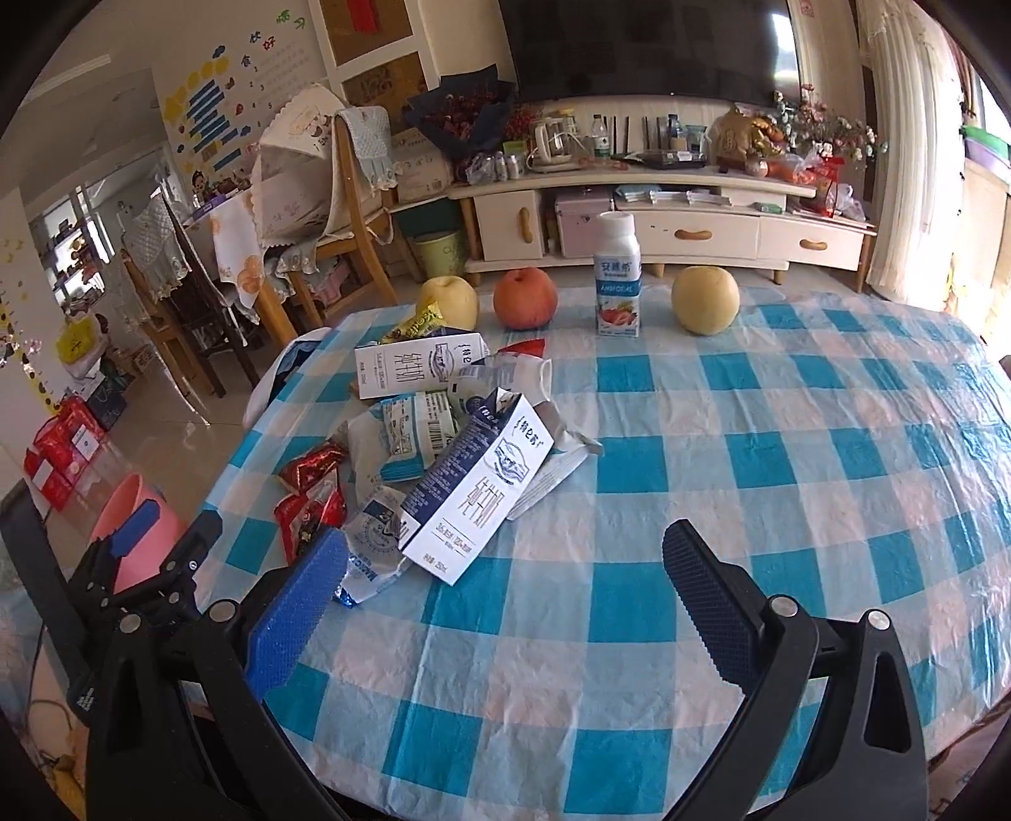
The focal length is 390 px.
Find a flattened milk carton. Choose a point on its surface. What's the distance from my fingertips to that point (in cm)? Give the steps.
Where the fingertips would meet: pixel (511, 525), depth ≈ 12.9 cm
Flattened milk carton: pixel (481, 493), depth ≈ 24.9 cm
Forward = object depth − fingertip depth = 24.9 − 12.9 = 12.0 cm
Right of the fingertips ≈ -1.9 cm
Down from the fingertips ≈ 1.2 cm
Distance = √(forward² + right² + down²) = √(12.0² + (-1.9)² + 1.2²) = 12.2 cm
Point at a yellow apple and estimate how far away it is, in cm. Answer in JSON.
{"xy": [450, 302], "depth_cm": 43.6}
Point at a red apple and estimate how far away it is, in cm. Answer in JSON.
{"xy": [525, 297], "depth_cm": 42.9}
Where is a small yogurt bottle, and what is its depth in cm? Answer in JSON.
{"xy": [618, 285], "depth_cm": 37.7}
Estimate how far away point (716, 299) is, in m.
0.36
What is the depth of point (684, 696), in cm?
16.6
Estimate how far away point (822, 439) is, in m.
0.26
